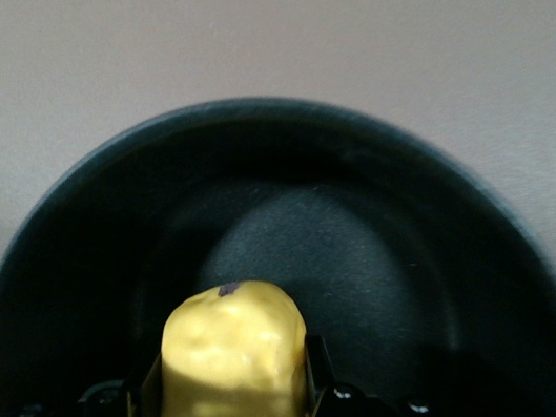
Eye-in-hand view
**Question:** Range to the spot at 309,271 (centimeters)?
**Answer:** 17.9

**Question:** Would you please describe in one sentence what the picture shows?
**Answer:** The picture shows a lumpy yellow object, resembling a potato, between dark gripper fingers in front of a dark, round container on a plain greyish surface.

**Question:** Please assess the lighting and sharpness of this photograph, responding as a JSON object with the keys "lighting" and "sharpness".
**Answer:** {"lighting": "dim, with strong shadows", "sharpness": "slightly blurry"}

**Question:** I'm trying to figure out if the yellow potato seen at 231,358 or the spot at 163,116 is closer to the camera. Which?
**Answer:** spot at 163,116

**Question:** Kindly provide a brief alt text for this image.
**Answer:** Yellow lumpy object above a dark round container

